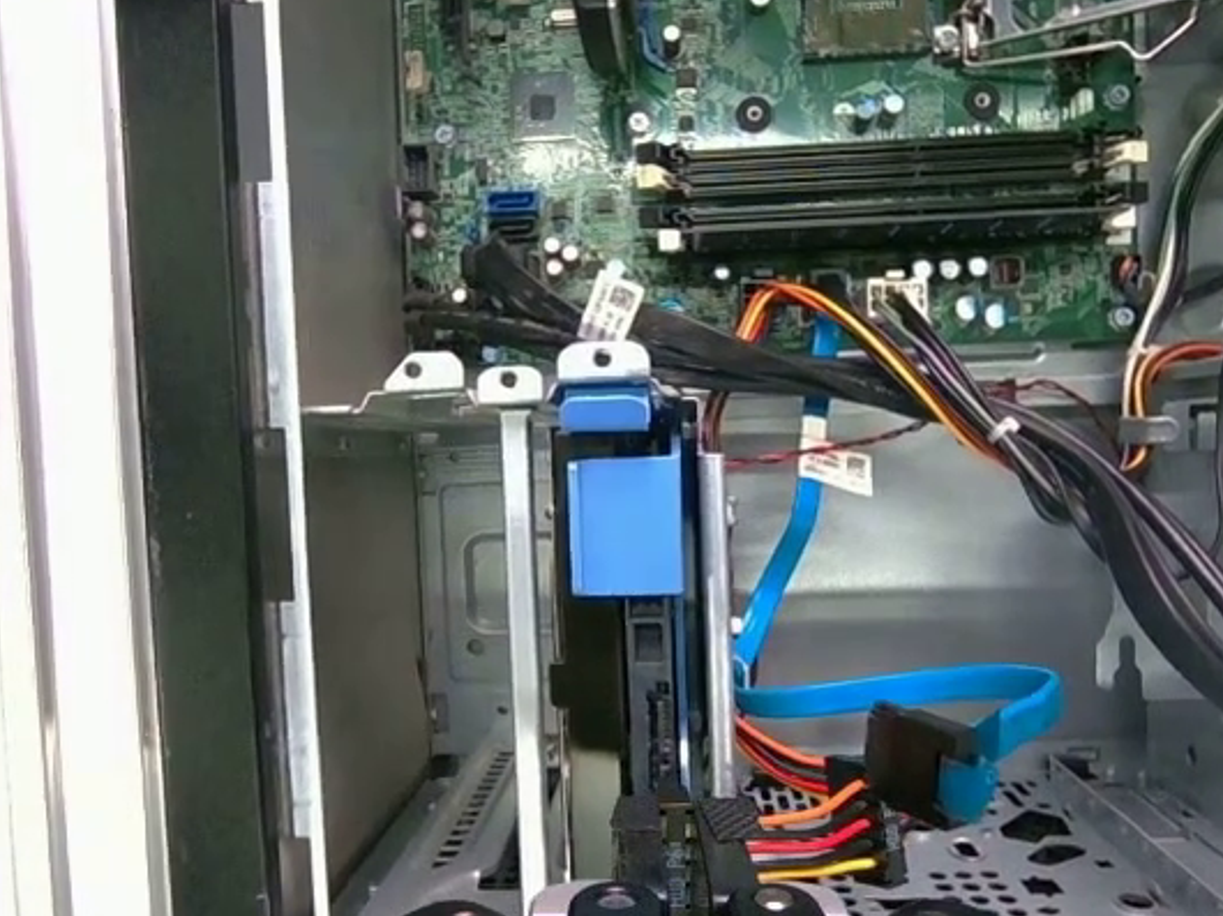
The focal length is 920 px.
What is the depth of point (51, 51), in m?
0.342
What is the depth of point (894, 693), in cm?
21.8
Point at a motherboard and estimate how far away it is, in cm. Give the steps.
Pixel: (704, 109)
Edge pixels: (404, 133), (1136, 133)
Size in pixels = 1136 - 404 = 732 px
Actual size ~ 24.1 cm
Depth = focal length * actual size / size in pixels = 920 * 24.1 / 732 = 30.3 cm
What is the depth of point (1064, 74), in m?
0.300
